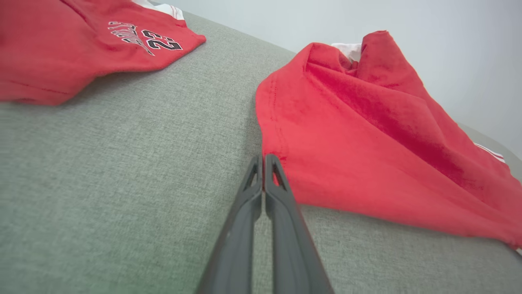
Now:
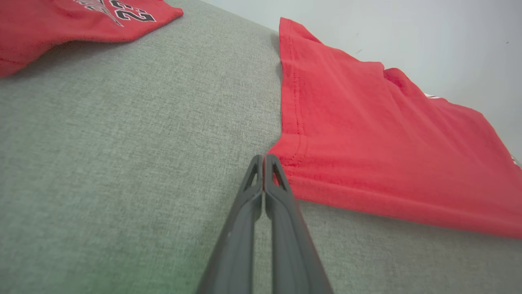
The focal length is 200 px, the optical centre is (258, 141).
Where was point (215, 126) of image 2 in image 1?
[237, 149]
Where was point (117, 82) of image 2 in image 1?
[151, 108]
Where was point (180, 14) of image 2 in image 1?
[203, 40]
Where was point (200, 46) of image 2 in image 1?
[222, 72]
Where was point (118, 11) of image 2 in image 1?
[149, 41]
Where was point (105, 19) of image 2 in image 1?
[139, 50]
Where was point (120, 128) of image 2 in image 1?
[154, 151]
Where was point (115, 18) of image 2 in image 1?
[147, 48]
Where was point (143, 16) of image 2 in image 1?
[171, 44]
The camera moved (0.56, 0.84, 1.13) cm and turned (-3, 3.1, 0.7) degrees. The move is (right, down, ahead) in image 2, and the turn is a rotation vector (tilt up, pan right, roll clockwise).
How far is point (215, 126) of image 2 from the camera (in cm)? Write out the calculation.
Match in image 1: (237, 149)
Lens distortion: small
Without the rotation = (237, 149) rotated by (3, -3.1, -0.7) degrees = (226, 139)
Shift in y = 139 − 126 = 13 px
Pixels from centre = 139 − 141 = -2 px
Depth = (focal length × move down − pixels from centre × move ahead) ÷ shift = (200 × 0.84 − (-2) × 1.13) ÷ 13 = (168 − (-2.26)) ÷ 13 = 170.26 ÷ 13 = 13.1 cm
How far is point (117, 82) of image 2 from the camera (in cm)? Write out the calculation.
Match in image 1: (151, 108)
Lens distortion: small
Without the rotation = (151, 108) rotated by (3, -3.1, -0.7) degrees = (135, 97)
Shift in x = 135 − 117 = 18 px
Pixels from centre = 135 − 258 = -123 px
Depth = (focal length × move right − pixels from centre × move ahead) ÷ shift = (200 × 0.56 − (-123) × 1.13) ÷ 18 = (112 − (-138.99)) ÷ 18 = 250.99 ÷ 18 = 13.9 cm
